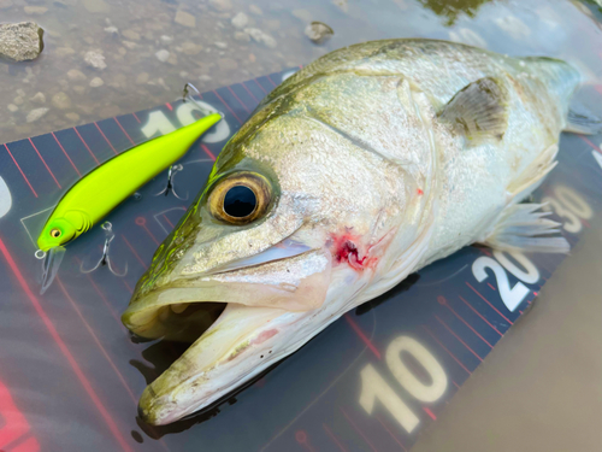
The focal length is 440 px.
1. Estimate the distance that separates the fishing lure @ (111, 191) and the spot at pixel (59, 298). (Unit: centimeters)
5.5 cm
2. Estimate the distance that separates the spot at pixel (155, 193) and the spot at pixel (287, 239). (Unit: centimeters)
10.8 cm
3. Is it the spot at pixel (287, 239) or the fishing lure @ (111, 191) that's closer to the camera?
the spot at pixel (287, 239)
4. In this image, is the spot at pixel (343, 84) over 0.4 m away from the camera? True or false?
false
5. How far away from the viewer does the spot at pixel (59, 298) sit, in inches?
7.7 in
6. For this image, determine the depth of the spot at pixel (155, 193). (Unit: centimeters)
23.5 cm
